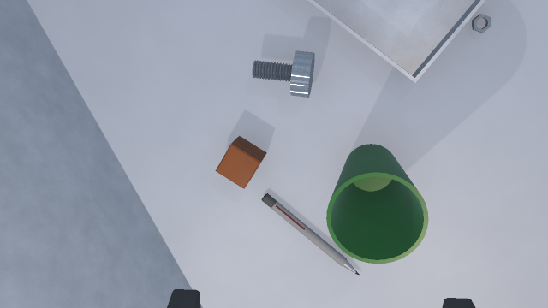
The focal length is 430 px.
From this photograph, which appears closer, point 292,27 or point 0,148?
point 292,27

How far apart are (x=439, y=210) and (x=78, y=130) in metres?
0.74

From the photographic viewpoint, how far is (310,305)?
0.46 meters

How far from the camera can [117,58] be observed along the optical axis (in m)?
0.42

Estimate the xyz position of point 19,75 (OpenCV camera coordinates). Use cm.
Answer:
(-47.0, -14.4, 79.9)

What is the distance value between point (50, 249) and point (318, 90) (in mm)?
560

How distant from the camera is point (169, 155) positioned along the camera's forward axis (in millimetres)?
440

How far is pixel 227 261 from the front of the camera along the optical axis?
46.3 cm

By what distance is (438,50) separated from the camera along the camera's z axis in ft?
1.14

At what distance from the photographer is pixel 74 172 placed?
0.83 meters

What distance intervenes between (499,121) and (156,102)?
31.6 cm

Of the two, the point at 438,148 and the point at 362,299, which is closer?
the point at 438,148

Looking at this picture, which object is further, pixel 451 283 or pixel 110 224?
pixel 110 224

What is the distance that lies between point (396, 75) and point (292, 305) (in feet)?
0.85

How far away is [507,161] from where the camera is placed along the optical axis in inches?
15.07

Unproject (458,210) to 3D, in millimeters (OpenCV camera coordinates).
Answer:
(171, 52, 403)

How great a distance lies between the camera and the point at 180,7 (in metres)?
0.40
